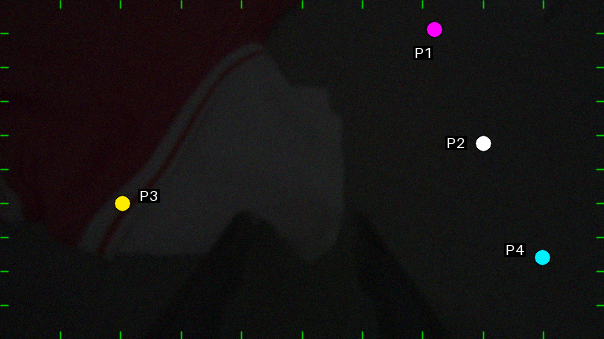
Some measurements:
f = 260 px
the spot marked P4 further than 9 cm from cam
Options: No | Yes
Yes
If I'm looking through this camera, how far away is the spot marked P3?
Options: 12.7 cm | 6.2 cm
12.7 cm
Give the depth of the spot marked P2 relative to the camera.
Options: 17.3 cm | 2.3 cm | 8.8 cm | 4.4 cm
17.3 cm
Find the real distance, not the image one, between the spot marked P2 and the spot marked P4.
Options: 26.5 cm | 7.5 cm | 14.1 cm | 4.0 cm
7.5 cm
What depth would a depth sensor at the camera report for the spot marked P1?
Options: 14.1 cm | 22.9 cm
22.9 cm
